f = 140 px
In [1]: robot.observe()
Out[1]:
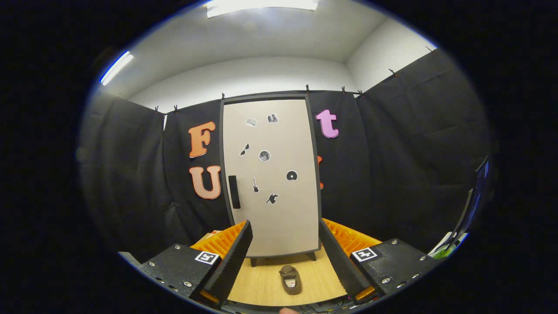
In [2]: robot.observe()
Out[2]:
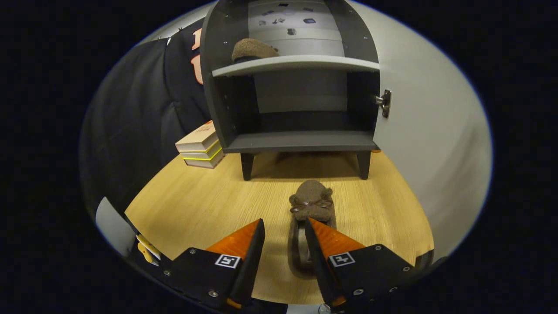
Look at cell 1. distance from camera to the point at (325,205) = 107.2 cm
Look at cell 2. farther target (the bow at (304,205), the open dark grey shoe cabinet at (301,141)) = the open dark grey shoe cabinet
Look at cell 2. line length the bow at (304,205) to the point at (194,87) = 94.8 cm
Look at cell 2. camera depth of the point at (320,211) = 19.4 cm
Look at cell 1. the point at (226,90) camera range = 126.1 cm
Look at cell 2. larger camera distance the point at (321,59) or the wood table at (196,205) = the wood table at (196,205)
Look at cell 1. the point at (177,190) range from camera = 99.5 cm
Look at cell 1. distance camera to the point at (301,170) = 52.8 cm
